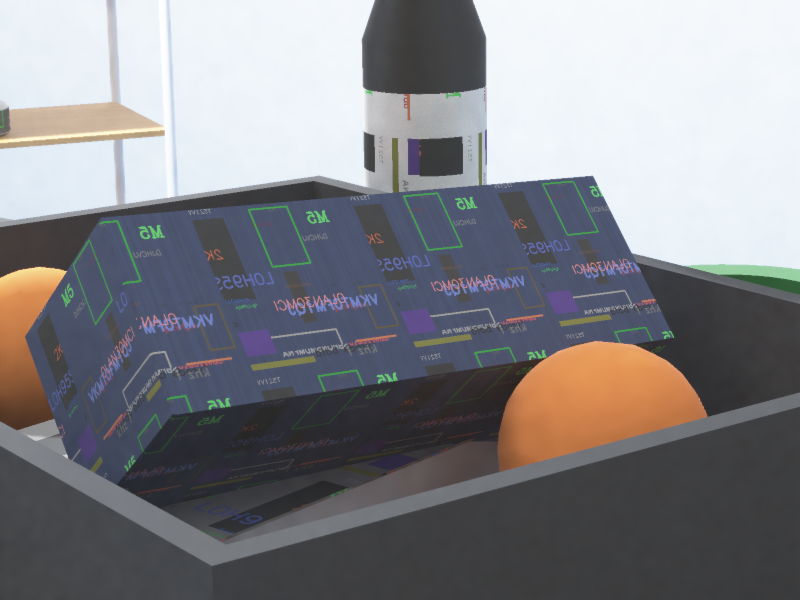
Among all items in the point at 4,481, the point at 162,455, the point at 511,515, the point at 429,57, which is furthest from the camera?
the point at 429,57

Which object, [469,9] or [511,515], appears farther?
[469,9]

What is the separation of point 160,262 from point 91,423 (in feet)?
0.190

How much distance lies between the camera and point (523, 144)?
404.4cm

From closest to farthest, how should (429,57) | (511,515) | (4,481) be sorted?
(511,515), (4,481), (429,57)

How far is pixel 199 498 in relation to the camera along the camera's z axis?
65.3 centimetres

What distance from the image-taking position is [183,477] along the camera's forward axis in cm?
63.0

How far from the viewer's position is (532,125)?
402.7cm

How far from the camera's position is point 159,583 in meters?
0.489

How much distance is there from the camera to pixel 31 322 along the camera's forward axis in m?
0.762

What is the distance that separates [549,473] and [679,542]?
57 millimetres

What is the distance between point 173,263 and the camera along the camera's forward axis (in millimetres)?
611

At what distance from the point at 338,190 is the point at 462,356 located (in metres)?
0.288

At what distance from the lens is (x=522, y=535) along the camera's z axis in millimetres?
524

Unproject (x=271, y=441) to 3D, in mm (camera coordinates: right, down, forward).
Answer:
(-41, 45, 632)

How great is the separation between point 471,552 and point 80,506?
4.06 inches

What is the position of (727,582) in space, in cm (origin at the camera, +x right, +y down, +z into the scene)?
(9.5, 8.2, 57.6)

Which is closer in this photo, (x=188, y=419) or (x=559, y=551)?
(x=559, y=551)

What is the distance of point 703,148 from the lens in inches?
153.57

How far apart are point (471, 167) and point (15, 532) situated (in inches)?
17.12

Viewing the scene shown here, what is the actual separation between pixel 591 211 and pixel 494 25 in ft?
10.950

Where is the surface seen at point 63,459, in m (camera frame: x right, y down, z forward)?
(-0.092, 0.044, 0.544)
